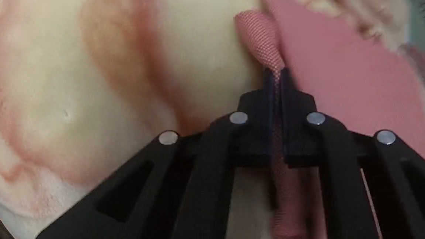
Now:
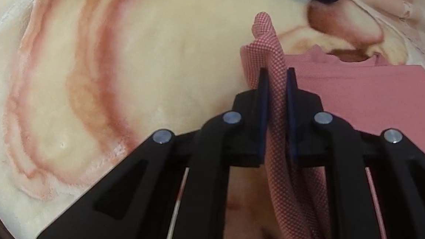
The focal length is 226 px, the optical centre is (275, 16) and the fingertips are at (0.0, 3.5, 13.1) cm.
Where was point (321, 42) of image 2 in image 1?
[337, 14]
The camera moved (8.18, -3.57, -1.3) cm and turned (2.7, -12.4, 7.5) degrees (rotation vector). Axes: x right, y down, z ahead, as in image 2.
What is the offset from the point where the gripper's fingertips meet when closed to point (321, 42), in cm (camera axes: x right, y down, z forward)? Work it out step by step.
Match in image 1: (337, 14)
Lens distortion: small
Corrected for the turn = (337, 14) rotated by (-2.7, 12.4, -7.5) degrees = (394, 13)
Parallax in x = 394 - 321 = 73 px
Pixels from centre = 394 - 275 = 119 px
Depth = (focal length * move right - pixels from centre * move ahead) / parallax = (226 * 8.18 - 119 * (-1.3)) / 73 = (1848.68 - (-154.7)) / 73 = 2003.38 / 73 = 27.4 cm
Right of the camera: about 5.8 cm
Down from the camera: about 3.2 cm
From the fingertips = (right, down, depth) - fingertips = (5.8, 3.2, 27.4) - (0.0, 3.5, 13.1) = (5.8, -0.3, 14.3) cm
Between the fingers? no
